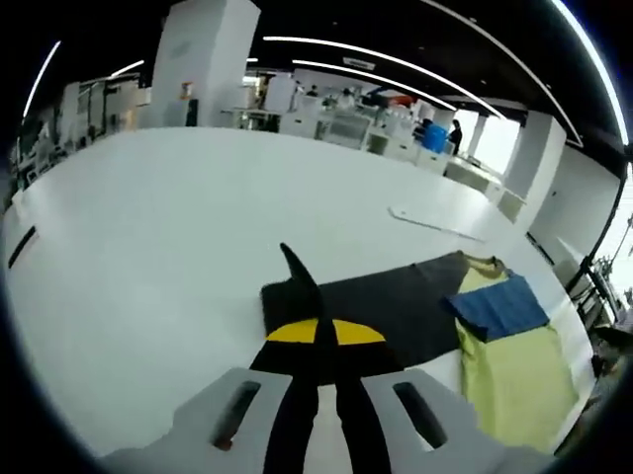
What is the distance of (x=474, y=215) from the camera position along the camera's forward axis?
58.3 centimetres

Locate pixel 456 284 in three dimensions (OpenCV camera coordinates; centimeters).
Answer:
(20.1, 7.9, 27.0)

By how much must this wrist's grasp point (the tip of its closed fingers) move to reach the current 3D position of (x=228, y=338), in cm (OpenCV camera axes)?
(-9.1, 5.1, 4.5)

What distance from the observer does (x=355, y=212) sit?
0.408m

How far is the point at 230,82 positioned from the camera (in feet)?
6.867

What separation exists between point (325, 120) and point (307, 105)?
27.8cm

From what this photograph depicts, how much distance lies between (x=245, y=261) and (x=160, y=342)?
5.88 inches

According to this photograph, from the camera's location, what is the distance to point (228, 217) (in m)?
0.317

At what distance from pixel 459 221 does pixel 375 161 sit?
440mm

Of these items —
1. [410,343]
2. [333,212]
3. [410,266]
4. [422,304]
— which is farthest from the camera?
[333,212]

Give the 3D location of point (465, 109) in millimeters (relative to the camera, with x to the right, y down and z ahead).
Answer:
(4163, -3704, 4395)

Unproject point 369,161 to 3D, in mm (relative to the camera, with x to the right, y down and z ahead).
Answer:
(174, -286, 789)

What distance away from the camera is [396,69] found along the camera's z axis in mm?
4217

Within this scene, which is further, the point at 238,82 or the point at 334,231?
the point at 238,82

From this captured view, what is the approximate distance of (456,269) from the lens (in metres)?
0.303

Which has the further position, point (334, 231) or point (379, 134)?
point (379, 134)

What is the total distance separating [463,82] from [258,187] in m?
5.612

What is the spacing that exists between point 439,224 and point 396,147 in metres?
1.941

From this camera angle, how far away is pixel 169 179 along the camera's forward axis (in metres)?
0.388

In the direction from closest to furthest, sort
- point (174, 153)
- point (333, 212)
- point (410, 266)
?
point (410, 266) → point (333, 212) → point (174, 153)

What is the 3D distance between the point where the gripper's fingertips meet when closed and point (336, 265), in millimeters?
155

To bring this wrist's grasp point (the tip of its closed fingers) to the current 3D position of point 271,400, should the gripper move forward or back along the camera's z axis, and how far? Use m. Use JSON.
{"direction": "back", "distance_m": 0.076}

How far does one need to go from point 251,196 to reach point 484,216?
2.485 feet

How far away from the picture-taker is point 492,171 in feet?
12.062

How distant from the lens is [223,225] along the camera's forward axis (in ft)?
0.980

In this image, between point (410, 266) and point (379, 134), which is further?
point (379, 134)

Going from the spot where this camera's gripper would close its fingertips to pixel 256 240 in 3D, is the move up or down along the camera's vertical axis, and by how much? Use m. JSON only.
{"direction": "up", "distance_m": 0.040}
